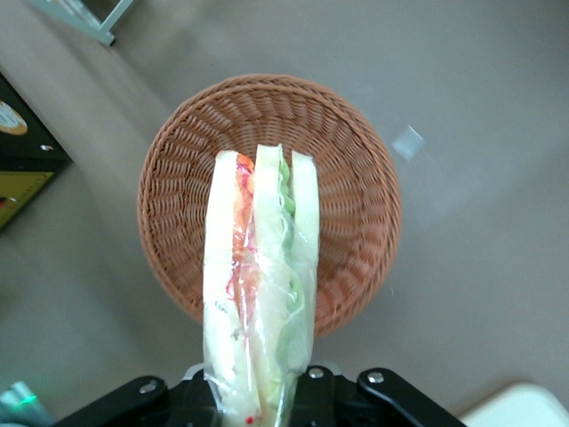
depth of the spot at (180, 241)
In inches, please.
About 16.8 in from the camera.
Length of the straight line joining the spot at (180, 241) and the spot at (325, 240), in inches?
My estimate is 7.1 in.
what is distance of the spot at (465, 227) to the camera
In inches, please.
About 15.6 in from the camera.
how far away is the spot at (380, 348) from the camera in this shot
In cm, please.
Roughly 42.6 cm from the viewpoint.
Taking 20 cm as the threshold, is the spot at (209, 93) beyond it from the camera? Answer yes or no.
yes
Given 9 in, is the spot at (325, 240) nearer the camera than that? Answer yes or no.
no
